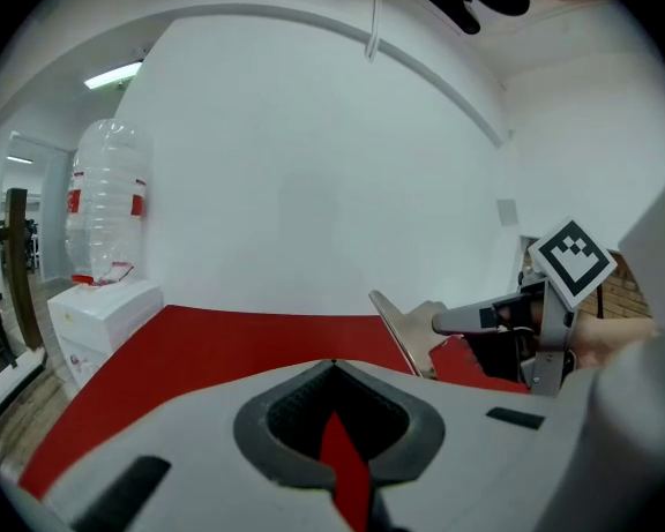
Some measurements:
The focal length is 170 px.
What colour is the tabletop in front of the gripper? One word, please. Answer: Red
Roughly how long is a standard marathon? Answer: About 42 kilometres
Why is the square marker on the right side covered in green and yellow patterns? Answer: It's actually black and white.
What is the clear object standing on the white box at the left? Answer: It is a large, clear plastic water bottle.
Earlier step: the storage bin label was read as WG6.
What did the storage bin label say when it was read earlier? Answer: The storage bin label was read as WG6.
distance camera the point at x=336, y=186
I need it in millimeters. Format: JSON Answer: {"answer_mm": 630}
